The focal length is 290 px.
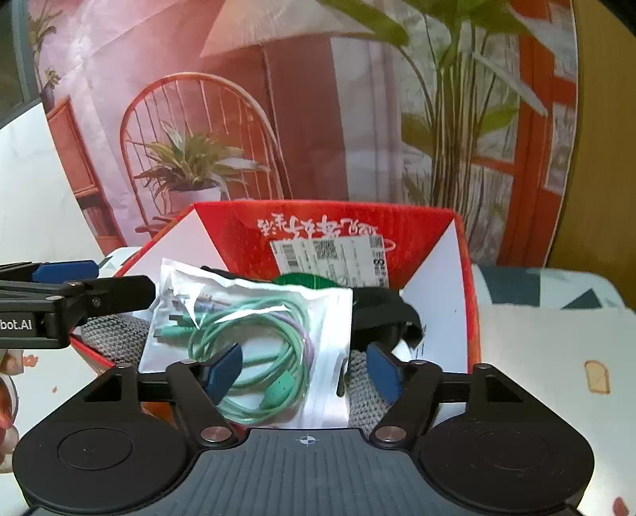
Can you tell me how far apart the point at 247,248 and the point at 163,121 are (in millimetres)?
372

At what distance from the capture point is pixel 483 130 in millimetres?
342

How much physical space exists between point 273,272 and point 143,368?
210mm

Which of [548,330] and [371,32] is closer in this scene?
[548,330]

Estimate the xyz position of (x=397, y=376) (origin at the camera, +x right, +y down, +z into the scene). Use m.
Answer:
(0.032, 0.034, 0.095)

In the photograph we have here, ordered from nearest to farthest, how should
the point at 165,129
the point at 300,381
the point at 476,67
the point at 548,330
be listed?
the point at 300,381, the point at 548,330, the point at 476,67, the point at 165,129

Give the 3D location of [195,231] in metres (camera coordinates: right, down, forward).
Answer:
(-0.135, -0.056, 0.348)

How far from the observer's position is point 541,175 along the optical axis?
0.340m

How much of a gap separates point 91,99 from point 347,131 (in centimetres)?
61.1

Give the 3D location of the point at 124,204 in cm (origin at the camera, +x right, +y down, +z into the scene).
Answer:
(-48.1, -19.4, 67.3)

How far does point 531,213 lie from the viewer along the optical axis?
1.260 feet

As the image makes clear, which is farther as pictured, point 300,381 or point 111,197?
point 111,197

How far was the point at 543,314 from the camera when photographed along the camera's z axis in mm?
279

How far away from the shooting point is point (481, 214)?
1.392 ft

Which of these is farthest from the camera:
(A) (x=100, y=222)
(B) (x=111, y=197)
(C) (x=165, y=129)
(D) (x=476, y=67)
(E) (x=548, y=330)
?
(A) (x=100, y=222)

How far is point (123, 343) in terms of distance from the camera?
0.182 m

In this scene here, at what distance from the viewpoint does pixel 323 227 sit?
0.995 ft

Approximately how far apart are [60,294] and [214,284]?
0.114 meters

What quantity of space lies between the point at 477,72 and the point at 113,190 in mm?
837

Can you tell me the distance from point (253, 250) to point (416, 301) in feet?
0.658

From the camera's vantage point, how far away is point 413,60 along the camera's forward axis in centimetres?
31.5

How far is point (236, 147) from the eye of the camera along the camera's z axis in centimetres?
49.4

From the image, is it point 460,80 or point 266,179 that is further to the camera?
point 266,179
